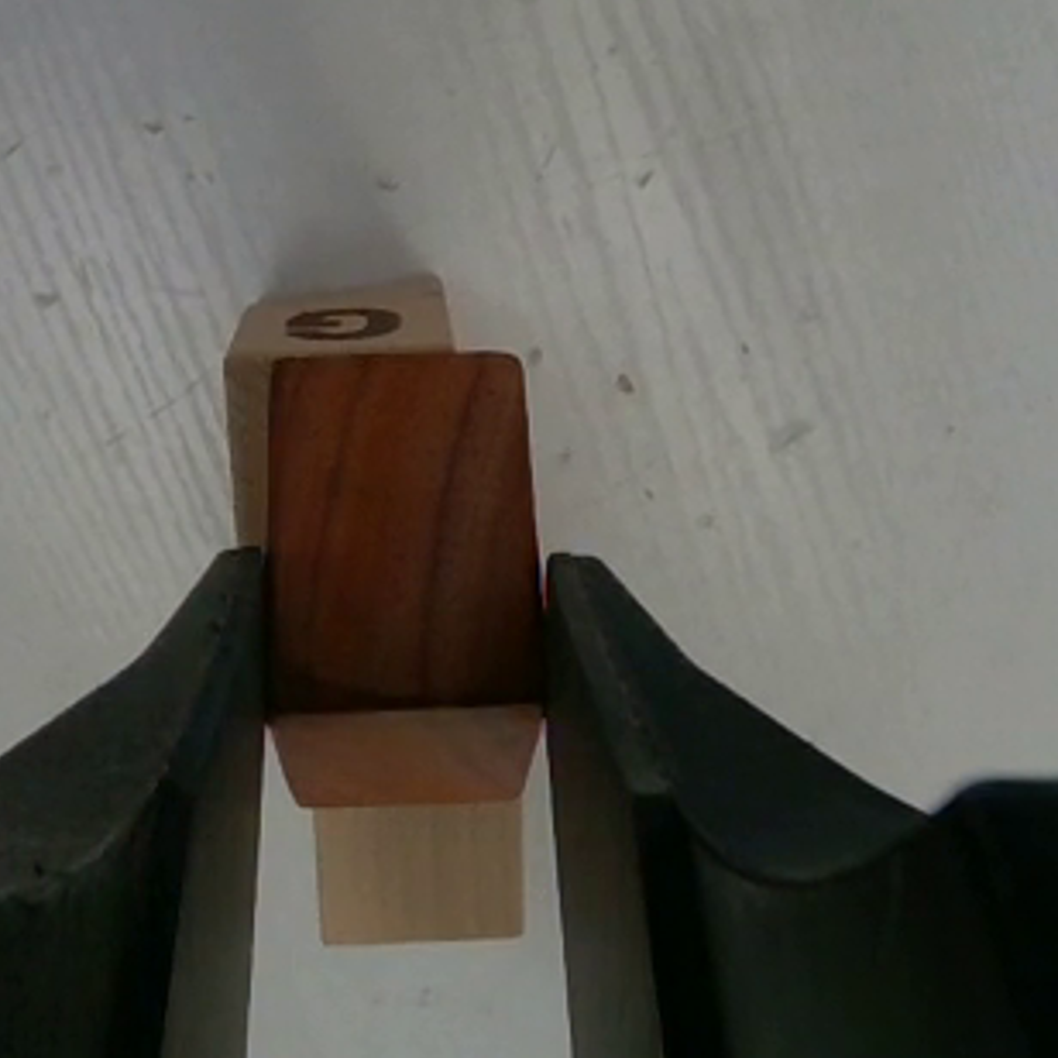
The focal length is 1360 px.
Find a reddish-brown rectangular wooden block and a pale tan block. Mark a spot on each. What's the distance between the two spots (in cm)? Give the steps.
Reddish-brown rectangular wooden block: at (400, 489), depth ≈ 15.4 cm
Pale tan block: at (410, 874), depth ≈ 18.6 cm
Difference in the image plane ≈ 5.5 cm
Depth difference = 18.6 − 15.4 = 3.2 cm
Distance = √(difference in the image plane² + depth difference²) = √(5.5² + 3.2²) = 6.4 cm
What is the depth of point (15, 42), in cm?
19.8
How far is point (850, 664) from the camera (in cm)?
23.2
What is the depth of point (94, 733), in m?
0.093
